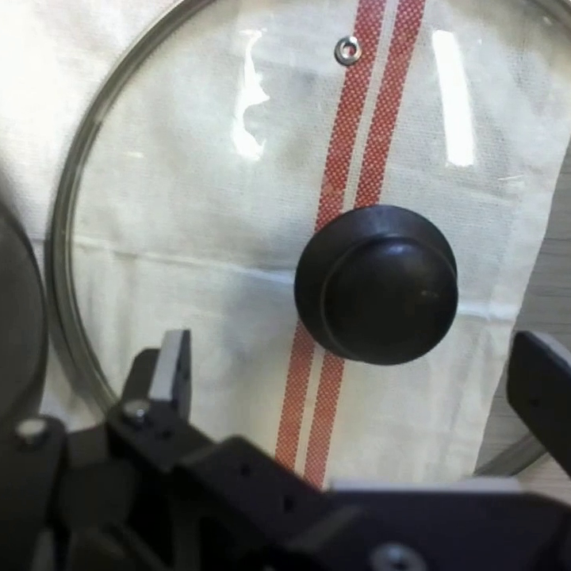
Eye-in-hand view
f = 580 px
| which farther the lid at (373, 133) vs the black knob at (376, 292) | lid |
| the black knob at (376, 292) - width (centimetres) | 5 |
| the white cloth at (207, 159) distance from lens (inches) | 9 |
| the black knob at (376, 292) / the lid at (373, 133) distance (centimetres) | 8 |
